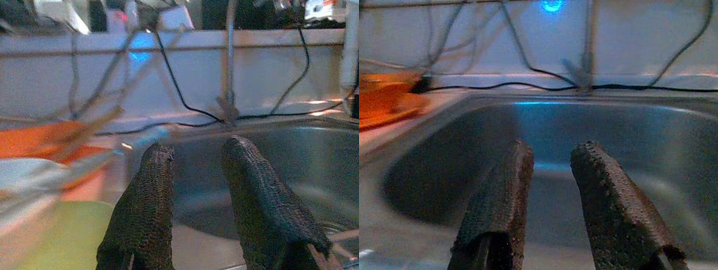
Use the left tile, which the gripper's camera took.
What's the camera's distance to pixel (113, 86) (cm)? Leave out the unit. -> 52.0
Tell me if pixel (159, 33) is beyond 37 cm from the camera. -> yep
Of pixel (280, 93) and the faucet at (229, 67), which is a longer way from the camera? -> pixel (280, 93)
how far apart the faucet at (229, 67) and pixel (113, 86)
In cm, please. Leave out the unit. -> 27.5
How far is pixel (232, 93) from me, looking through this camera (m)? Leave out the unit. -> 0.553
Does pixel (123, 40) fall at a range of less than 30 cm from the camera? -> nope
